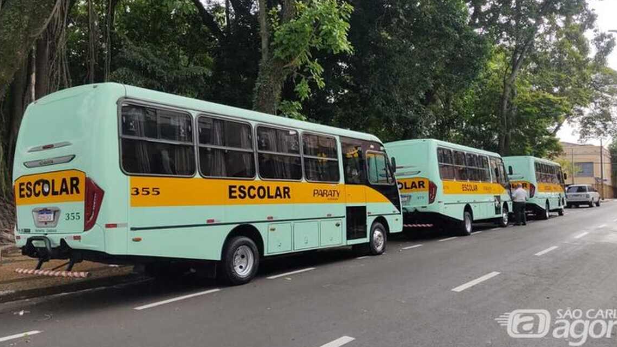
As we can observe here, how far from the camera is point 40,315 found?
21.0ft

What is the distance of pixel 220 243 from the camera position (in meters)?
7.81

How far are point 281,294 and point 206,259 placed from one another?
1243 mm

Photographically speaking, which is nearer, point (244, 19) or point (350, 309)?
point (350, 309)

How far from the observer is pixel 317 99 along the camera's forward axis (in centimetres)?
1977

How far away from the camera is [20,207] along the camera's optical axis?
728cm

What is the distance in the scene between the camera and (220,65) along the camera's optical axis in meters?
19.0

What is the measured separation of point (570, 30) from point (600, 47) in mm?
2494

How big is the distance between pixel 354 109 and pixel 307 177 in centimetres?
1097

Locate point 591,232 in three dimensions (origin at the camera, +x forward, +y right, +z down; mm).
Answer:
(17003, 9621, 1987)

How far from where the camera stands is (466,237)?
52.4 feet

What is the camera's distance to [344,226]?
1077 centimetres

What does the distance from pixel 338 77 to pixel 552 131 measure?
2495 centimetres

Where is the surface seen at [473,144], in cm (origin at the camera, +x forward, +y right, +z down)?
(3201, 1058, -184)

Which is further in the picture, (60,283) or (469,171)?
(469,171)

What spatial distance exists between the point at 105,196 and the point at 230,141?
7.94ft

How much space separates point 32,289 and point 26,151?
2.05 meters

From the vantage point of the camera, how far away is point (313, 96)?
19.7 m

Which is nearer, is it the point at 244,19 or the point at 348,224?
the point at 348,224

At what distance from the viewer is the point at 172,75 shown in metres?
15.1

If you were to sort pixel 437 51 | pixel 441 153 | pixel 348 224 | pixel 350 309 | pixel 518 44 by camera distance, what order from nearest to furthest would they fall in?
pixel 350 309 < pixel 348 224 < pixel 441 153 < pixel 437 51 < pixel 518 44

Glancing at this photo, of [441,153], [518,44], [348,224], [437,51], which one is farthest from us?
[518,44]

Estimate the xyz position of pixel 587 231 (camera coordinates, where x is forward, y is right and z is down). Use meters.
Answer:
(17.36, 9.69, 1.99)
